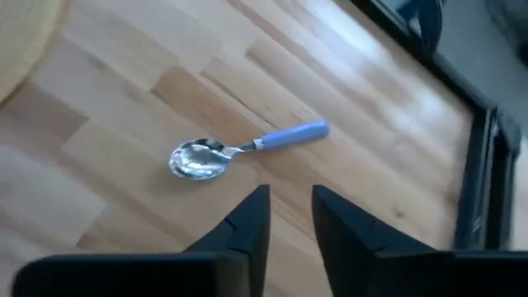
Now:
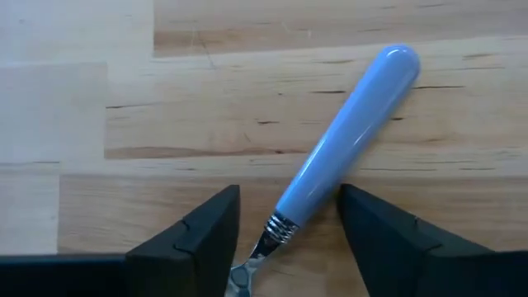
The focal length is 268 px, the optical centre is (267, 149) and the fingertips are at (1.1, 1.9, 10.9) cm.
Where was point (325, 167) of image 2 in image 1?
[283, 139]
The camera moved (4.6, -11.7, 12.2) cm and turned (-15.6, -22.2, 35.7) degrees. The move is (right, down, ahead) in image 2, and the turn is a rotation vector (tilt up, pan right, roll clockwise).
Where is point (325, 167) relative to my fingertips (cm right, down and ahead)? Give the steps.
Same point in image 1: (283, 139)
Lens distortion: small
Without the rotation = (283, 139) rotated by (15.6, 22.2, -35.7) degrees = (357, 19)
Disparity in y = 19 − 167 = -148 px
Pixels from centre = 19 − 149 = -130 px
Depth = (focal length × move down − pixels from centre × move ahead) ÷ disparity = (268 × (-11.7) − (-130) × 12.2) ÷ (-148) = (-3135.6 − (-1586)) ÷ (-148) = -1549.6 ÷ (-148) = 10.5 cm
Right of the camera = (x − centre x) × depth ÷ focal length = (325 − 267) × 10.5 ÷ 268 = 2.3 cm
Down from the camera = (y − centre y) × depth ÷ focal length = (167 − 149) × 10.5 ÷ 268 = 0.7 cm
From the fingertips = (right, down, depth) − fingertips = (2.3, 0.7, 10.5) − (1.1, 1.9, 10.9) = (1.2, -1.2, -0.4) cm
If I closed now, would that point be between the fingertips? maybe
